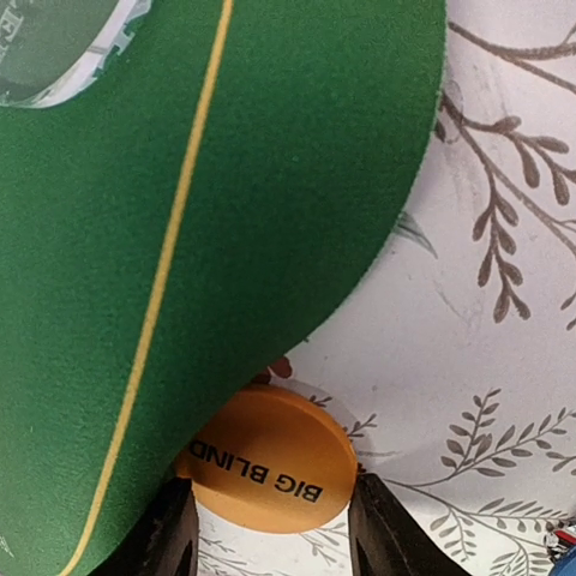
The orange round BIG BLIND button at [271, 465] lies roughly 0.010 metres from the fingertips.
